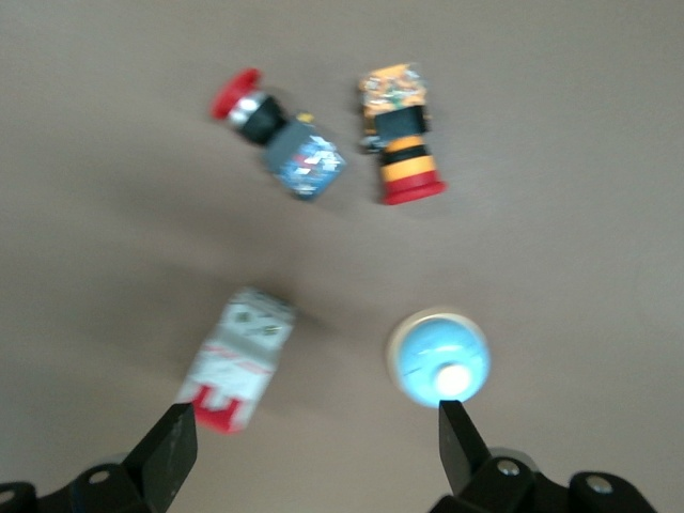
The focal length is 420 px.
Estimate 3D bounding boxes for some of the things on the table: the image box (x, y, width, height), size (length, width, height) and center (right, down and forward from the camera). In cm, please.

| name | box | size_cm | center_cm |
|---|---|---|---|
| orange and black toy | [359, 64, 88, 141] | [7.6, 3.8, 3.3] | [3.3, -7.2, 24.8] |

